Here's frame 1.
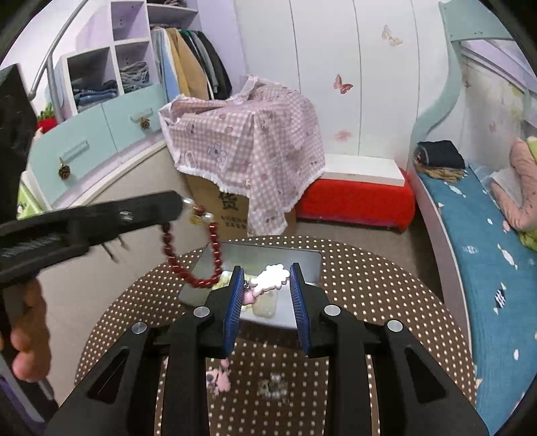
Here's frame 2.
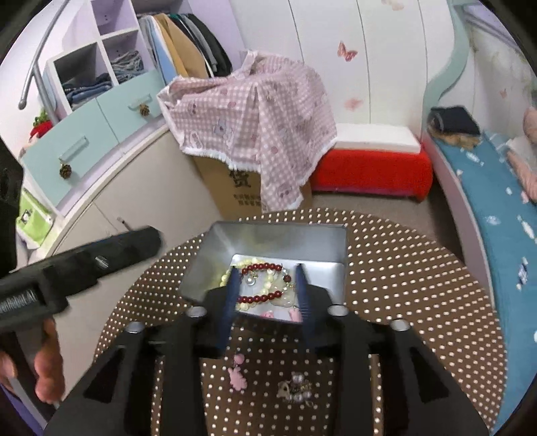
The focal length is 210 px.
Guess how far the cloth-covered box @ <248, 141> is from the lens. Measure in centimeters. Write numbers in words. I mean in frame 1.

sixty-nine centimetres

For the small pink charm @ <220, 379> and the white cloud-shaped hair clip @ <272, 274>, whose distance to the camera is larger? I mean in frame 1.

the small pink charm

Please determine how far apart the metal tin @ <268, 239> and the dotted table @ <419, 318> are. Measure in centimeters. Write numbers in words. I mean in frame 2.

nineteen centimetres

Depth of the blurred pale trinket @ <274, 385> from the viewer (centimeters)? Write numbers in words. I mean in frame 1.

seventeen centimetres

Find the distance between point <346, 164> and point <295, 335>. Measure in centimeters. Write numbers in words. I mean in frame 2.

one hundred nine centimetres

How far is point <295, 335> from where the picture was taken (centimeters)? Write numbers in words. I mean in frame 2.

seventeen centimetres

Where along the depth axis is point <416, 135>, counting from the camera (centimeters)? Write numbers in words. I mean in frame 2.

one hundred five centimetres

